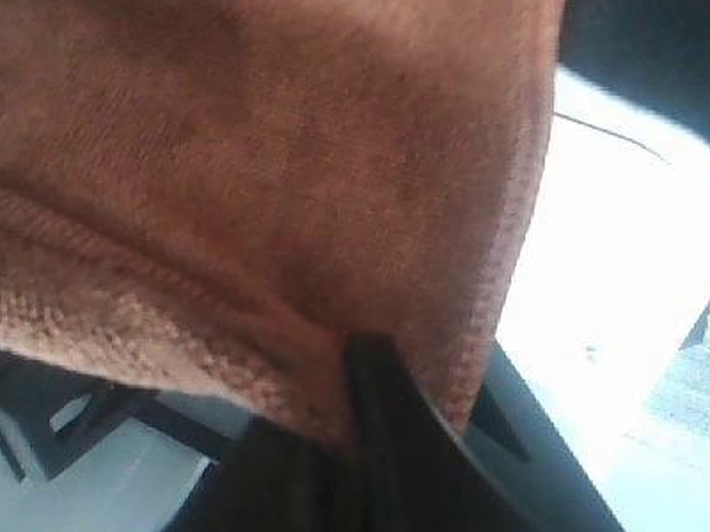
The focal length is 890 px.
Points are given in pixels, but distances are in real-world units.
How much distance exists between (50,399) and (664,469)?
1534 mm

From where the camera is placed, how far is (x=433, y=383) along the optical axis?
133 mm

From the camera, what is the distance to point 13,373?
27.5 cm

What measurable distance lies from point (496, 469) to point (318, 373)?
0.201 m

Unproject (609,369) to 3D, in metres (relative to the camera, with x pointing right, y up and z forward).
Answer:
(0.136, -0.055, 0.487)

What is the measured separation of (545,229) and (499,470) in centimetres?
15.8

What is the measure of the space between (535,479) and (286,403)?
0.691 ft

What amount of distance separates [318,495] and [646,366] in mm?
433

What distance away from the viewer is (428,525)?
0.255ft

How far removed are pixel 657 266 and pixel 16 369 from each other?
0.937 feet

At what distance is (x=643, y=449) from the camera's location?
164.8 centimetres

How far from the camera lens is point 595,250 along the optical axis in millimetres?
419

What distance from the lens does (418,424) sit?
0.095 m

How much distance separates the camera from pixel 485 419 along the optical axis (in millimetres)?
323

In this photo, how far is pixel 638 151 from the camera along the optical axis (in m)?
0.371

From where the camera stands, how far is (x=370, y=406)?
0.099m

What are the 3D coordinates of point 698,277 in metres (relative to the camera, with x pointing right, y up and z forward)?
(0.162, -0.005, 0.428)

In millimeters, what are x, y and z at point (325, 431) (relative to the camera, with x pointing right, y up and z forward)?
(-3, -17, 95)
